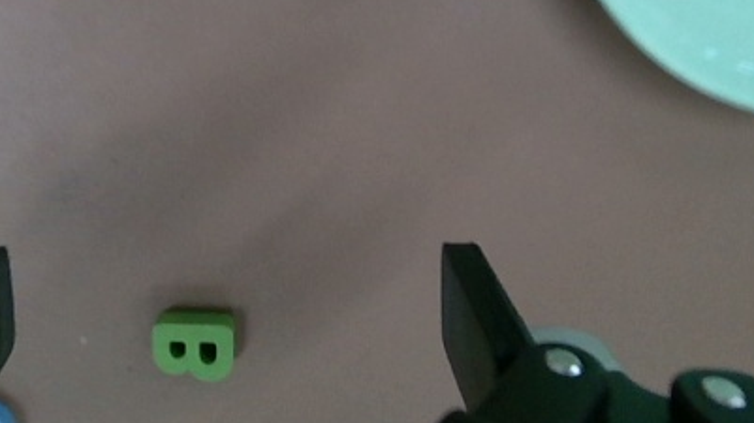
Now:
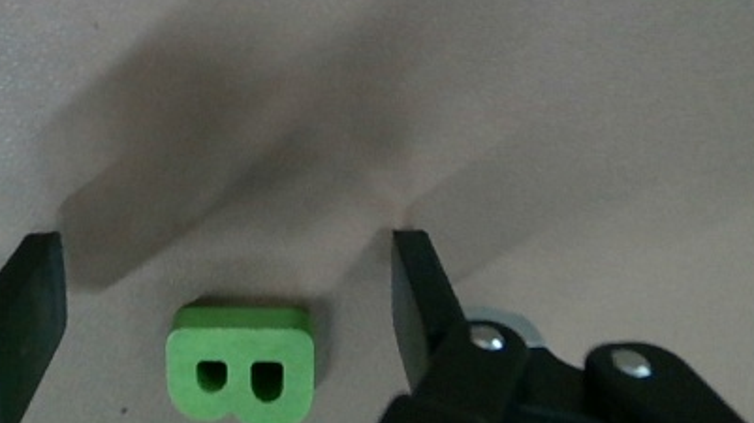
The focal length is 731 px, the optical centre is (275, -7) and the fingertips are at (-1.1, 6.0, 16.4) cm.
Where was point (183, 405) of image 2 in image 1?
[161, 364]
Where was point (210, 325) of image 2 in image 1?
[176, 322]
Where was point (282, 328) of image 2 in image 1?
[216, 324]
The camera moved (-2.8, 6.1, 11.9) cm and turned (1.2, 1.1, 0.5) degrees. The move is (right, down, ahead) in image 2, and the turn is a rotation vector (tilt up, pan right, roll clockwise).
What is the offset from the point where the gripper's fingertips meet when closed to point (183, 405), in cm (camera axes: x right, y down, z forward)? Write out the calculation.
In image 1: (161, 364)
Lens distortion: small
With the camera's turn undone = (161, 364) rotated by (-1.2, -1.1, -0.5) degrees = (149, 386)
Disparity in x = 149 - 183 = -34 px
Pixels from centre = 149 - 275 = -126 px
Depth = (focal length * move right - pixels from centre * move ahead) / disparity = (731 * (-2.8) - (-126) * 11.9) / (-34) = (-2046.8 - (-1499.4)) / (-34) = -547.4 / (-34) = 16.1 cm
Right of the camera = (x - centre x) * depth / focal length = (183 - 275) * 16.1 / 731 = -2.0 cm
Down from the camera = (y - centre y) * depth / focal length = (405 - (-7)) * 16.1 / 731 = 9.1 cm
From the fingertips = (right, down, depth) - fingertips = (-2.0, 9.1, 16.1) - (-1.1, 6.0, 16.4) = (-0.9, 3.1, -0.3) cm
Between the fingers? no
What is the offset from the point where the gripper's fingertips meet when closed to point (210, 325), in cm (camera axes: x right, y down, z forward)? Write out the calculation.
In image 1: (176, 322)
Lens distortion: small
With the camera's turn undone = (176, 322) rotated by (-1.2, -1.1, -0.5) degrees = (164, 342)
Disparity in x = 164 - 210 = -46 px
Pixels from centre = 164 - 275 = -111 px
Depth = (focal length * move right - pixels from centre * move ahead) / disparity = (731 * (-2.8) - (-111) * 11.9) / (-46) = (-2046.8 - (-1320.9)) / (-46) = -725.9 / (-46) = 15.8 cm
Right of the camera = (x - centre x) * depth / focal length = (210 - 275) * 15.8 / 731 = -1.4 cm
Down from the camera = (y - centre y) * depth / focal length = (325 - (-7)) * 15.8 / 731 = 7.2 cm
From the fingertips = (right, down, depth) - fingertips = (-1.4, 7.2, 15.8) - (-1.1, 6.0, 16.4) = (-0.3, 1.2, -0.6) cm
Between the fingers? maybe
